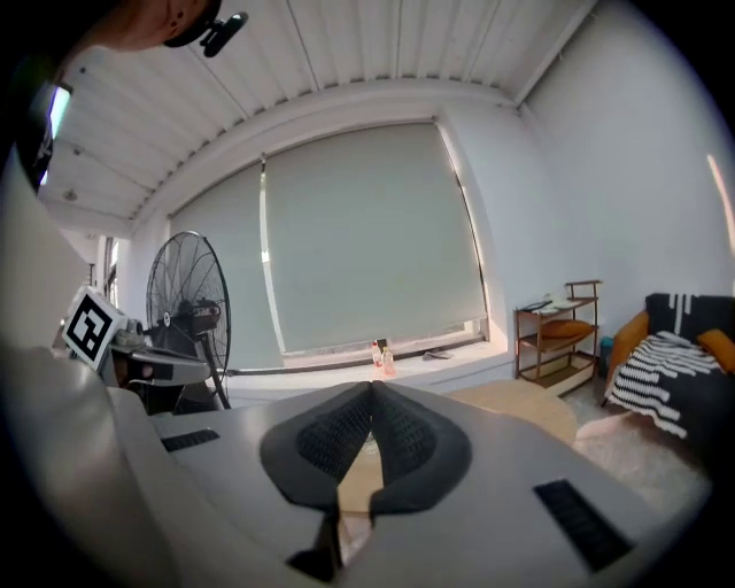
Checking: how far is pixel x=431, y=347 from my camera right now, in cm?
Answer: It's roughly 154.4 cm from the lens.
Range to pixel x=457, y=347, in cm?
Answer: Looks like 151.4 cm.
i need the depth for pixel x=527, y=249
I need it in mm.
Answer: Around 1132 mm.
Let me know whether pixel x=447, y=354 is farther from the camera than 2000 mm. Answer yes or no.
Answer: no
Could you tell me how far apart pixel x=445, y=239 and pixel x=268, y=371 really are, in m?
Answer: Looks like 2.218 m.
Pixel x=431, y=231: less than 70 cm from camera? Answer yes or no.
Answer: no
